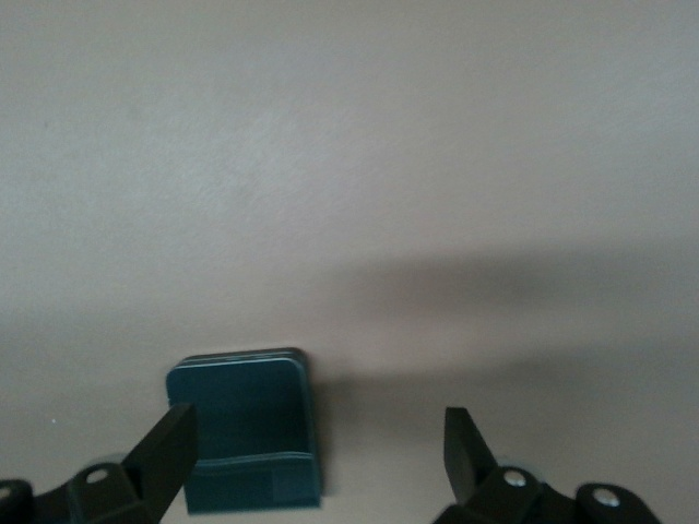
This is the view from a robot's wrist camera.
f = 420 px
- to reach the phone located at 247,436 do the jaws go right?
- No.
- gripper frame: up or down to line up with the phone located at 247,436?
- Down.
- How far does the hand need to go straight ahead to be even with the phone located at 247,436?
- 4.7 centimeters.
